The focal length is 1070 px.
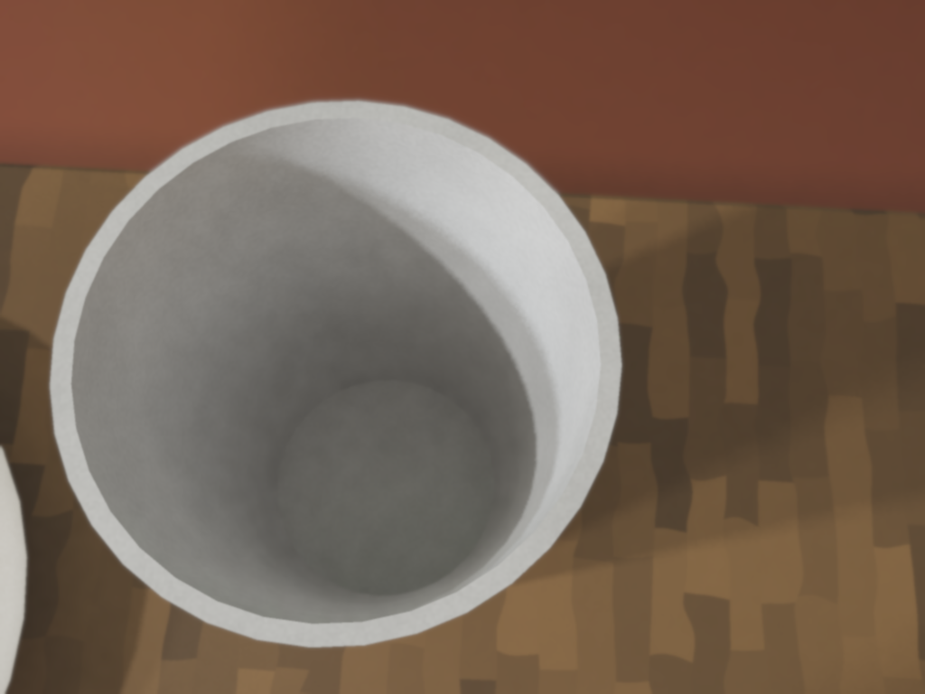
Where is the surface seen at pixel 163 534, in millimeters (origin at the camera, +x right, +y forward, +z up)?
(-45, 163, -28)

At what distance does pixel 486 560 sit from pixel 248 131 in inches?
3.11

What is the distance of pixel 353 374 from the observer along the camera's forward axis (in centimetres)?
25.8

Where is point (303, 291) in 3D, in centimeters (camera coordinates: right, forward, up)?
(-3.2, 21.4, 1.1)

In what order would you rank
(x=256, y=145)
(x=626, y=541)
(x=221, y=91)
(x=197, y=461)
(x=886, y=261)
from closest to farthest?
(x=256, y=145) < (x=197, y=461) < (x=626, y=541) < (x=886, y=261) < (x=221, y=91)

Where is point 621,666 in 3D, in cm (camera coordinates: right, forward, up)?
(3.7, 24.7, -7.3)

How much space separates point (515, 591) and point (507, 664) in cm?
1.7

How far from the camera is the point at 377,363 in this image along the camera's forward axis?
10.01 inches

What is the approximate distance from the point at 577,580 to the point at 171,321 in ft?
0.39

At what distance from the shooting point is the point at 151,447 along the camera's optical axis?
0.18 metres

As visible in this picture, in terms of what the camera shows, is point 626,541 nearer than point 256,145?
No

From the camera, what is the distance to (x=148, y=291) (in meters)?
0.17

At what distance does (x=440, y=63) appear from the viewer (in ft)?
3.44

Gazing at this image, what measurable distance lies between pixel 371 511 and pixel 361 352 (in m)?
0.04

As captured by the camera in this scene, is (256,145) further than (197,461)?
No

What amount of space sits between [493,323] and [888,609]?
122mm

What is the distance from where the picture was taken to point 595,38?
1.06 meters

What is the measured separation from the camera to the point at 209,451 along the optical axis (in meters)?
0.21

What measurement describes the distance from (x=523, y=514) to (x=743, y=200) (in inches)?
34.29

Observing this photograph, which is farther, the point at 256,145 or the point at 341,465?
the point at 341,465

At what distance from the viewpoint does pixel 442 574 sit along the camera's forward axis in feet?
0.82

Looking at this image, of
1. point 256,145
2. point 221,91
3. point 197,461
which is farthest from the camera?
point 221,91

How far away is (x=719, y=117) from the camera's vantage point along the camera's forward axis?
1.03m
